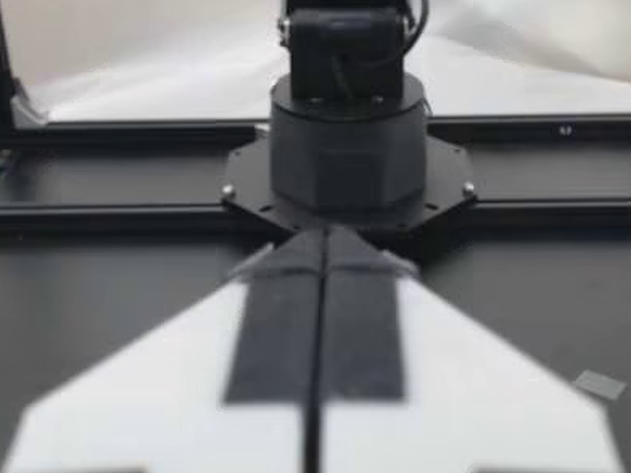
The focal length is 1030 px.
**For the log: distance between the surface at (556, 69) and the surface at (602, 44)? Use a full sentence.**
As the crow flies, the surface at (556, 69) to the surface at (602, 44) is 50 mm.

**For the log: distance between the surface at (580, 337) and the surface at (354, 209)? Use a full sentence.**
As the crow flies, the surface at (580, 337) to the surface at (354, 209) is 197 mm.

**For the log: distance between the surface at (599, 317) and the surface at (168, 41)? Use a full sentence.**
As the crow flies, the surface at (599, 317) to the surface at (168, 41) is 520 mm.

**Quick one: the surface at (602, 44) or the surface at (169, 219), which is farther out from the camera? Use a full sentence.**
Between the surface at (169, 219) and the surface at (602, 44), the object deeper in the scene is the surface at (602, 44).

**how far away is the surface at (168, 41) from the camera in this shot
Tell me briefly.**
The depth of the surface at (168, 41) is 1007 mm.

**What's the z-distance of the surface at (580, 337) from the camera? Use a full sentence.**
Measured from the camera, the surface at (580, 337) is 675 mm away.

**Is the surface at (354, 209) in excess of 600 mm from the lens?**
Yes.

